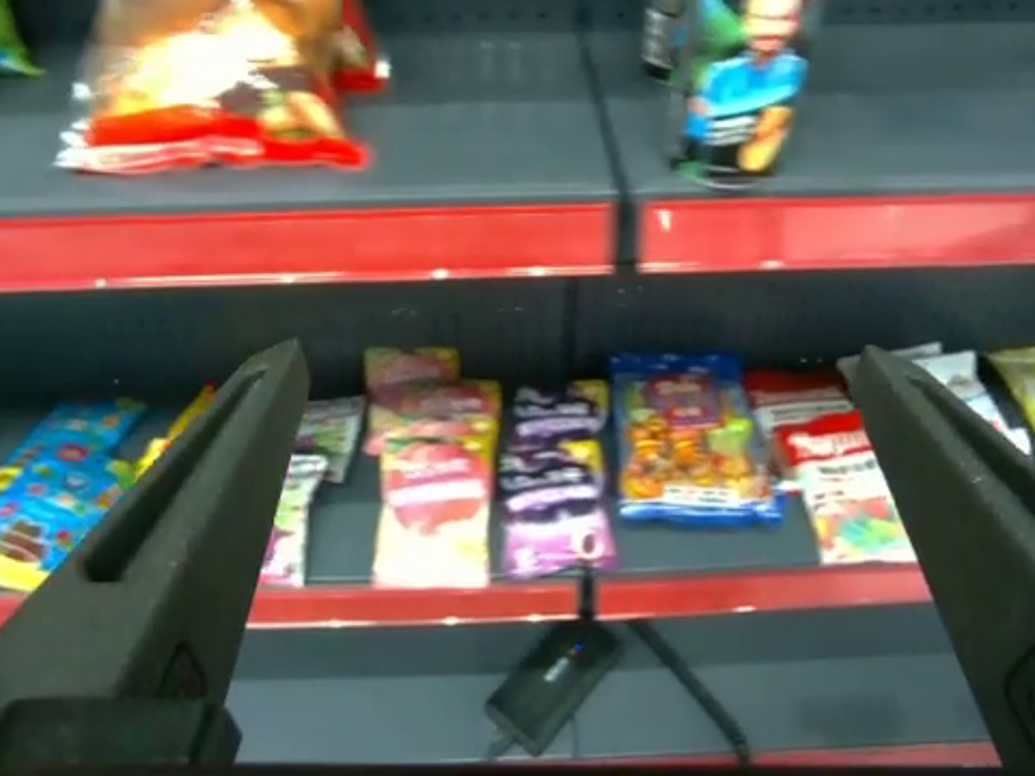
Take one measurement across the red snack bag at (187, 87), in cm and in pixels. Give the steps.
Actual size ≈ 16.4 cm
Edges: (76, 87), (333, 87)
Size in the image = 333 - 76 = 257 px
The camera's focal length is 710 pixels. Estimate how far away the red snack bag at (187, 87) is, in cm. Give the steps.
Distance from the camera = focal length · actual size / size in the image = 710 · 16.4 / 257 = 45.3 cm
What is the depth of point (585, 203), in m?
0.405
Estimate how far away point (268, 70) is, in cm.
41.4
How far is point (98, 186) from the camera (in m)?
0.417
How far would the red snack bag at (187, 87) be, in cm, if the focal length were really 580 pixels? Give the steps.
Distance from the camera = focal length · actual size / size in the image = 580 · 16.4 / 257 = 37.0 cm
